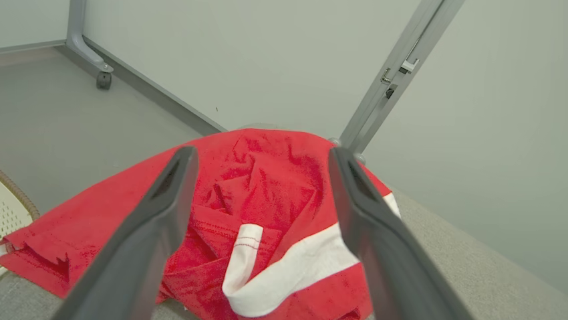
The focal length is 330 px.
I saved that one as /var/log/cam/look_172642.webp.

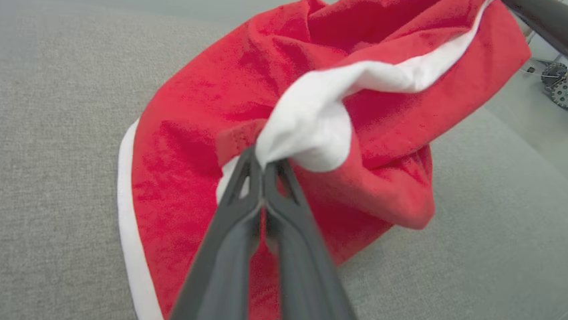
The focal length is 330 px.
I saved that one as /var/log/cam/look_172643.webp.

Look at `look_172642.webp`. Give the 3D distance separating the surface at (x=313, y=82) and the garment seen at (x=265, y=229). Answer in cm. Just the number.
56
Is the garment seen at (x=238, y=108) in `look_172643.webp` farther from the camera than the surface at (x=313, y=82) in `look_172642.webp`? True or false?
false
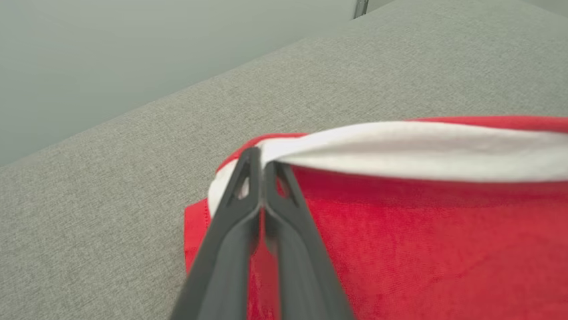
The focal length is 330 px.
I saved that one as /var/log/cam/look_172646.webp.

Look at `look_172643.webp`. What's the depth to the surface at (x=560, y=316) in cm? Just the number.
32
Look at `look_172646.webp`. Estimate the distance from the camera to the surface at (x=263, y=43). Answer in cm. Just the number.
66
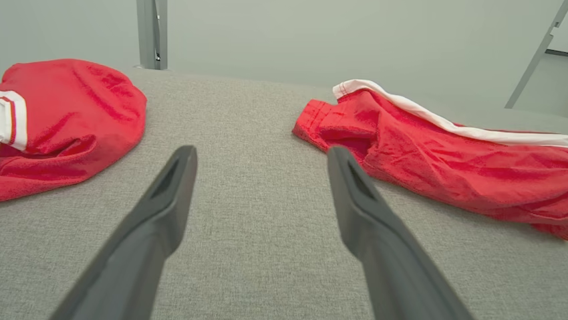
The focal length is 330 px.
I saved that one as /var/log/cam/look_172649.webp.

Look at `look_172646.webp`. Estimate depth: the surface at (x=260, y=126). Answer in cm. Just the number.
27
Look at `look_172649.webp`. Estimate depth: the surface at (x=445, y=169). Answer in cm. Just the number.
30
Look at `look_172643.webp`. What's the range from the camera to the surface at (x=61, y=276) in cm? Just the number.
15
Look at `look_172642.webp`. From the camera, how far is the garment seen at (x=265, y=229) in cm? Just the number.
22
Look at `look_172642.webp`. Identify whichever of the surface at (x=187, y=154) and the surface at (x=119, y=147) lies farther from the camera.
surface at (x=119, y=147)
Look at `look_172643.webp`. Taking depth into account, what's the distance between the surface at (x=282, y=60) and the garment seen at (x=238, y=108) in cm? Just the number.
5
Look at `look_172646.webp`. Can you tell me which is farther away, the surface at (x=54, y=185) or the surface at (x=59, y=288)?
surface at (x=54, y=185)
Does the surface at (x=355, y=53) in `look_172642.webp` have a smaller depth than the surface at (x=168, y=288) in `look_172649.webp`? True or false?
false
